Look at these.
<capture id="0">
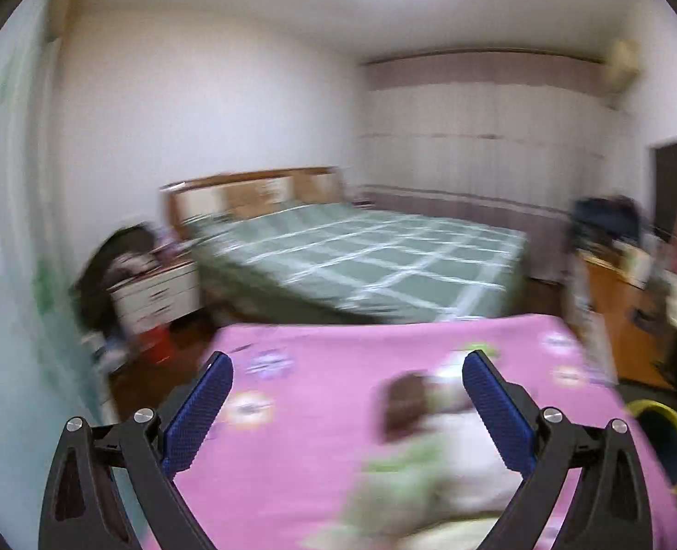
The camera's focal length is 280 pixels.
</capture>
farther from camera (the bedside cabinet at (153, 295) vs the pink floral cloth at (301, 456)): The bedside cabinet
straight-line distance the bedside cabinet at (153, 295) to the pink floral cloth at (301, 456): 5.7 ft
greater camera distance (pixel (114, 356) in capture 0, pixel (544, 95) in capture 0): Pixel (544, 95) in capture 0
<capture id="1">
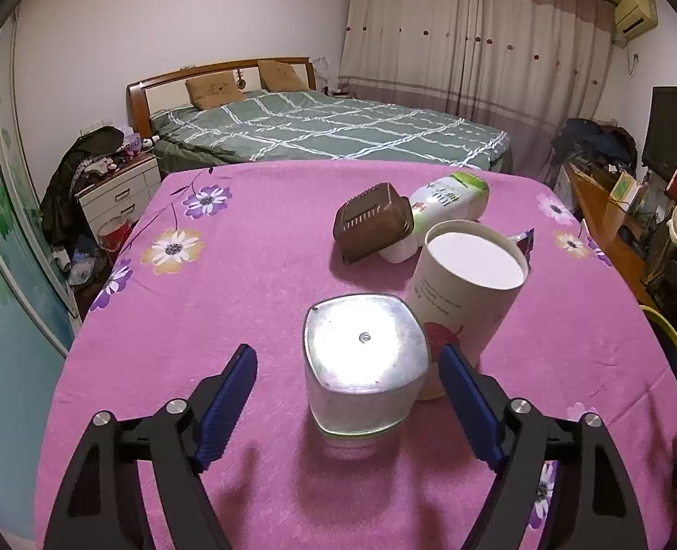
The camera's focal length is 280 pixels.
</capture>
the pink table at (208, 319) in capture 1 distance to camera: 0.6 ft
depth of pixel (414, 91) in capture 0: 9.1 ft
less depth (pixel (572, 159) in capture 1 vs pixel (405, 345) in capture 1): Pixel (405, 345) in capture 1
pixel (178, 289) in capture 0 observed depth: 5.6 ft
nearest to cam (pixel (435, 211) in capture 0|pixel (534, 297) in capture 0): Pixel (534, 297) in capture 0
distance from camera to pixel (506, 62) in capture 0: 6.5 ft
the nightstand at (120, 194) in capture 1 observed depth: 4.3 ft
